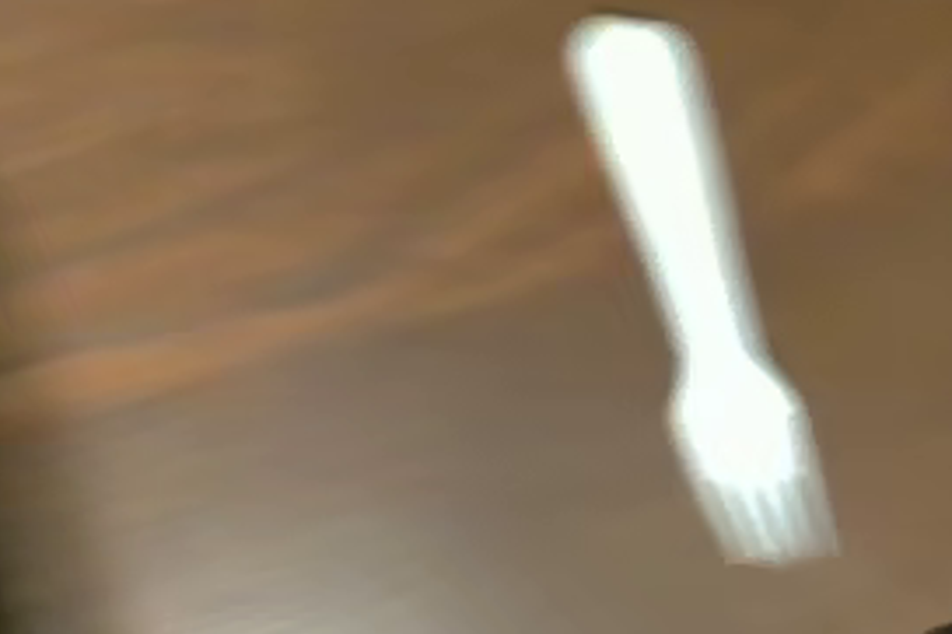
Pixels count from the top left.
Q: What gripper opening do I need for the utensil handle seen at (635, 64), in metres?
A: A grasp on the utensil handle seen at (635, 64) requires a jaw opening of about 0.031 metres.
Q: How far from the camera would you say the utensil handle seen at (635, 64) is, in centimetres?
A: From the lens, the utensil handle seen at (635, 64) is about 33.6 centimetres away.
